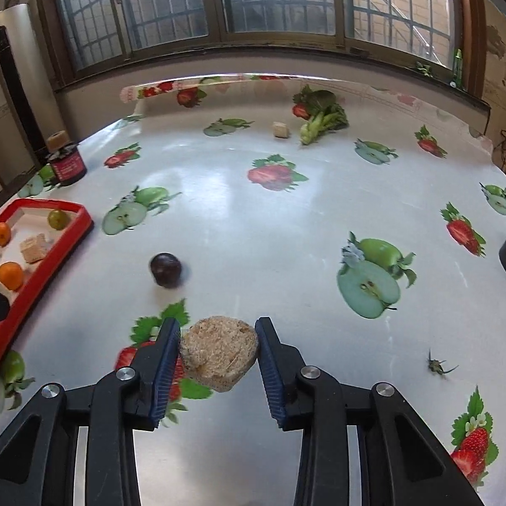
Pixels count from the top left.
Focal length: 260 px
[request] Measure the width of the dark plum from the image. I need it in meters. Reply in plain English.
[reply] Approximately 0.025 m.
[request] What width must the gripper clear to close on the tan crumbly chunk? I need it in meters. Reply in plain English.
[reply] About 0.033 m.
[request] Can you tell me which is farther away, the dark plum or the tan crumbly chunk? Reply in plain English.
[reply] The dark plum lies farther out.
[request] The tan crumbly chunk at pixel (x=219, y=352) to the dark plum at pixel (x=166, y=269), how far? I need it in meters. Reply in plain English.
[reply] Close to 0.111 m.
